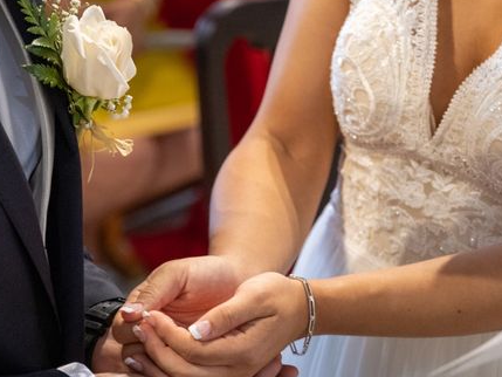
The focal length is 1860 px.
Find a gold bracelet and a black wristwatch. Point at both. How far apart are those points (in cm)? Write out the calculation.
Gold bracelet: pixel (311, 316), depth ≈ 172.6 cm
Black wristwatch: pixel (98, 323), depth ≈ 170.6 cm
Gap across the image ≈ 19.7 cm
Depth gap = 172.6 − 170.6 = 2.0 cm
Distance = √(gap across the image² + depth gap²) = √(19.7² + 2.0²) = 19.8 cm
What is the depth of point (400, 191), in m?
1.877
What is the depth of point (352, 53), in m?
1.861
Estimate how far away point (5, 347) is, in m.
1.519
